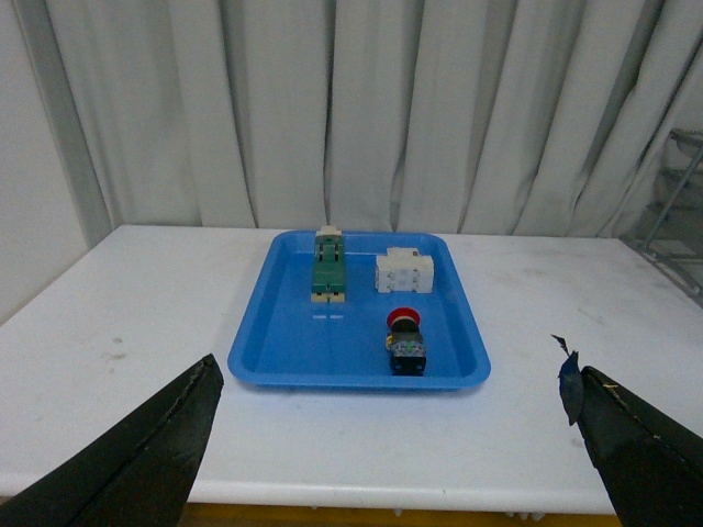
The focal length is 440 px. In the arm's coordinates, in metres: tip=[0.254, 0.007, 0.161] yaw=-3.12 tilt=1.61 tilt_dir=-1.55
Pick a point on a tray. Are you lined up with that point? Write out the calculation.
Tray: at (276, 351)
Going straight down, the gripper lands: below the image
Gap right in the image ~ -0.084 m
Gap up in the image ~ 0.315 m
Image right, in the arm's axes = (cos(yaw), sin(yaw)) = (cos(-3.12), sin(-3.12)) = (-1.000, -0.022)
Image up, in the arm's axes = (-sin(yaw), cos(yaw)) = (0.022, -1.000)
Move = gap right * image right + gap up * image up = -0.084 * (-1.000, -0.022) + 0.315 * (0.022, -1.000) = (0.091, -0.313) m
New position = tip + move = (0.254, 0.007) + (0.091, -0.313) = (0.345, -0.306) m
Distance to move = sqrt(0.091**2 + (-0.313)**2) = 0.326 m
Lined up (within 0.02 m)? 0.326 >= 0.02, so no
